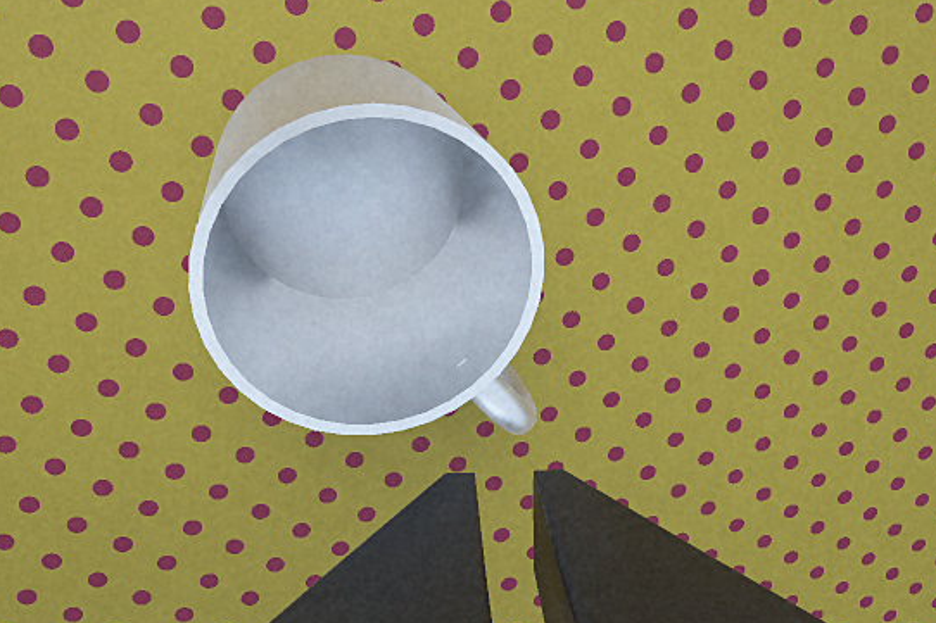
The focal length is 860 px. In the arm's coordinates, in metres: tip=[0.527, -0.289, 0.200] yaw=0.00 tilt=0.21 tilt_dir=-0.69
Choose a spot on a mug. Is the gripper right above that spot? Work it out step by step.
Mug: pixel (365, 254)
Spot straight below the gripper: (388, 226)
Offset right in the image: about -0.008 m
Offset up in the image: about -0.009 m
Image right, in the arm's axes = (cos(yaw), sin(yaw)) = (cos(0.00), sin(0.00)) = (1.000, 0.000)
Image up, in the arm's axes = (-sin(yaw), cos(yaw)) = (0.000, 1.000)
Move = offset right * image right + offset up * image up = -0.008 * (1.000, 0.000) + (-0.009) * (0.000, 1.000) = (-0.008, -0.009) m
Goal = tip + move = (0.527, -0.289) + (-0.008, -0.009) = (0.519, -0.298) m
Length of the move = sqrt((-0.008)^2 + (-0.009)^2) = 0.012 m
Lined up (within 0.02 m)? 0.012 < 0.02, so yes
